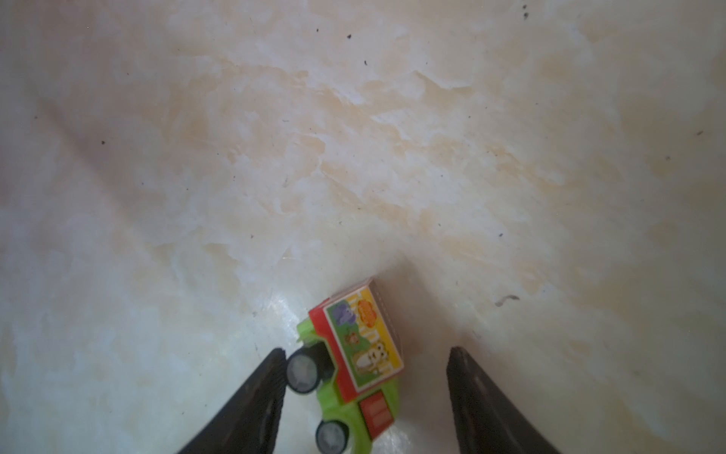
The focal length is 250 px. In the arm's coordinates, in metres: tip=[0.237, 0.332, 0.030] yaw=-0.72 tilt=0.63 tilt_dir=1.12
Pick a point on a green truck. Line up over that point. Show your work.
Green truck: at (361, 350)
Going straight down, the gripper lands at: (363, 360)
Error right in the picture ≈ 0.002 m
Error up in the picture ≈ 0.007 m
Picture right, in the arm's axes = (cos(yaw), sin(yaw)) = (cos(-0.72), sin(-0.72)) = (0.752, -0.659)
Picture up, in the arm's axes = (-sin(yaw), cos(yaw)) = (0.659, 0.752)
Move = error right × picture right + error up × picture up = 0.002 × (0.752, -0.659) + 0.007 × (0.659, 0.752) = (0.006, 0.004) m
Goal = tip + move = (0.237, 0.332) + (0.006, 0.004) = (0.243, 0.336) m
Length of the move = √(0.006² + 0.004²) = 0.007 m
Already lined up (within 0.02 m)? 0.007 < 0.02, so yes
